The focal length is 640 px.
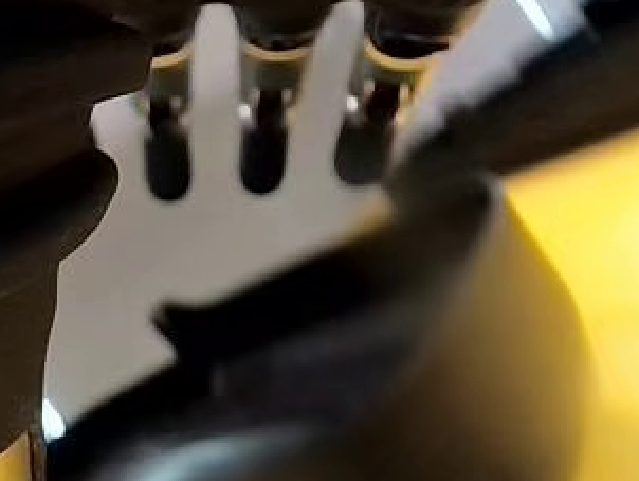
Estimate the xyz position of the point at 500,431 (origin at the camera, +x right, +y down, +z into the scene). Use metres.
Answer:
(0.036, 0.039, 0.140)

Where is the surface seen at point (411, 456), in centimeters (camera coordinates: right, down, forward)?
(1.7, 4.1, 12.9)

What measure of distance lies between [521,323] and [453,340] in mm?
20

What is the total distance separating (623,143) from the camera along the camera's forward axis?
0.631 feet

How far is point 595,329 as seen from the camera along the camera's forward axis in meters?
0.179

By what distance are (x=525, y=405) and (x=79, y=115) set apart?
117 mm

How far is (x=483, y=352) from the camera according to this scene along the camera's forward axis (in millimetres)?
146

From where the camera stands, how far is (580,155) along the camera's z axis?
19.5 centimetres

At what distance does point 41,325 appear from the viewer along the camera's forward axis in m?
0.067

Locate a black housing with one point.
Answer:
[364,418]

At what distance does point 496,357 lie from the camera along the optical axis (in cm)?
14.7

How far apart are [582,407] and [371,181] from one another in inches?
2.76

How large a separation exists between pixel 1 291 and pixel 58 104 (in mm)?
18

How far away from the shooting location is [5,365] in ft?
0.212

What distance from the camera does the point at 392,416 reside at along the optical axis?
5.15 inches
